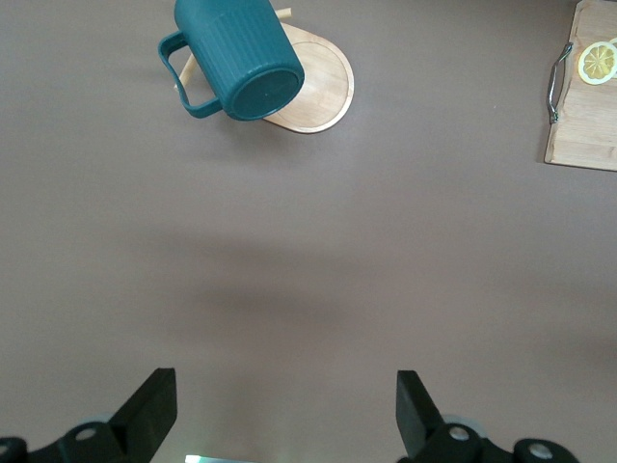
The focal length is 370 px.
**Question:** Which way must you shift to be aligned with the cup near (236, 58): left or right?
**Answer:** Left!

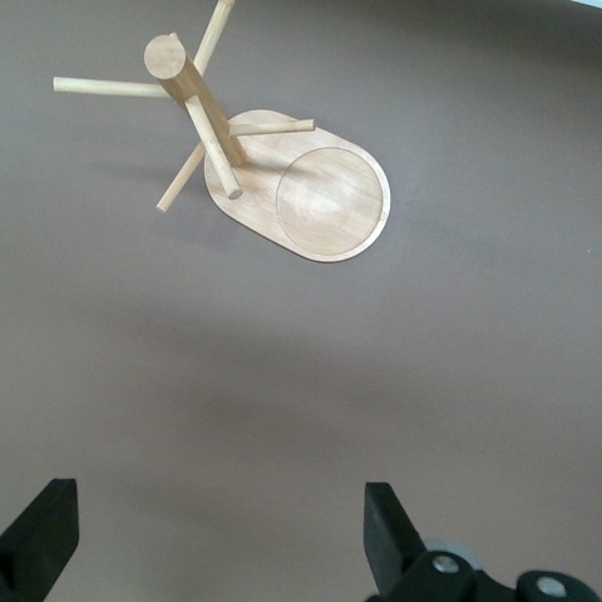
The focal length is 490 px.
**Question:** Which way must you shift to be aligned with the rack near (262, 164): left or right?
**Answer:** Right!

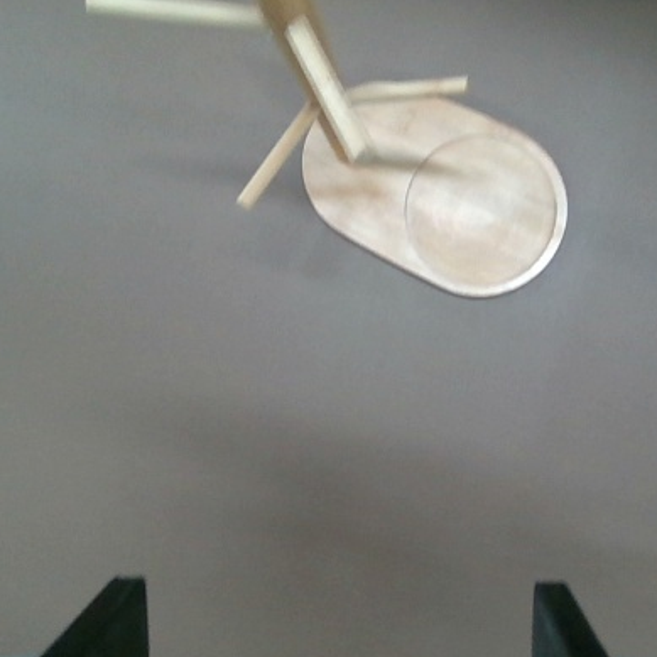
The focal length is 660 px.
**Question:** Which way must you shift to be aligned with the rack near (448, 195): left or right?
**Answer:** Right!

